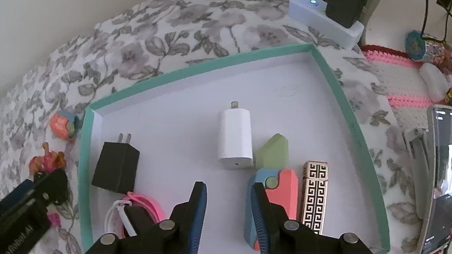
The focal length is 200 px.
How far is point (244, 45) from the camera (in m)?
0.24
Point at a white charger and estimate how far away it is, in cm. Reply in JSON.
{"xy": [234, 141], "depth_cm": 15.0}
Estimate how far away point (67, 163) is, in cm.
22.3
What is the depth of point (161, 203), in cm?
18.2
